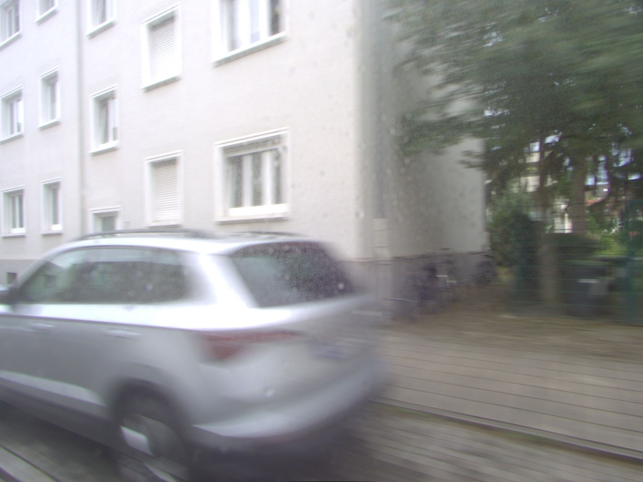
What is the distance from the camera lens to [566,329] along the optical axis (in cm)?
595

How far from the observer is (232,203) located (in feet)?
26.9

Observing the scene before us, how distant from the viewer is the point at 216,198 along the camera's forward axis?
321 inches

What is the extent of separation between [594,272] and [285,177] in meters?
5.37

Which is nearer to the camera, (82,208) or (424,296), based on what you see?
(424,296)

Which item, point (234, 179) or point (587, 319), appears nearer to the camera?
point (587, 319)

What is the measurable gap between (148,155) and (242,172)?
2526 mm

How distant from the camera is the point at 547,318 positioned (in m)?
6.60

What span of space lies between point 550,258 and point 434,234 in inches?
116

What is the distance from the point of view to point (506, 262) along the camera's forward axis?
19512 mm

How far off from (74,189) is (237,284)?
1133 centimetres

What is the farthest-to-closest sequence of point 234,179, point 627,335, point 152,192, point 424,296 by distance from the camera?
1. point 152,192
2. point 234,179
3. point 424,296
4. point 627,335

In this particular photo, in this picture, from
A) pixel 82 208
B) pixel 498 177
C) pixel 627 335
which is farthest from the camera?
pixel 498 177

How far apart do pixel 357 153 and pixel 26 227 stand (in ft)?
41.2

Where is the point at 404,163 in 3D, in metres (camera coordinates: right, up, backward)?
(1.69, 1.51, -8.01)

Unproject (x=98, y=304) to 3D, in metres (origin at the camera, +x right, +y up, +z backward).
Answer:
(-1.43, -0.39, -2.56)

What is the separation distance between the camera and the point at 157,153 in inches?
362

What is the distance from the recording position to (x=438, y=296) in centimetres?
759

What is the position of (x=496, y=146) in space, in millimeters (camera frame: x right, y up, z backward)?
(2449, 1271, -5517)

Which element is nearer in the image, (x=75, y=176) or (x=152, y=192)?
(x=152, y=192)

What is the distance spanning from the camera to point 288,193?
7117 millimetres

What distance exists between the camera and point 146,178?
30.9ft

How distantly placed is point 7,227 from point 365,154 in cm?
1380
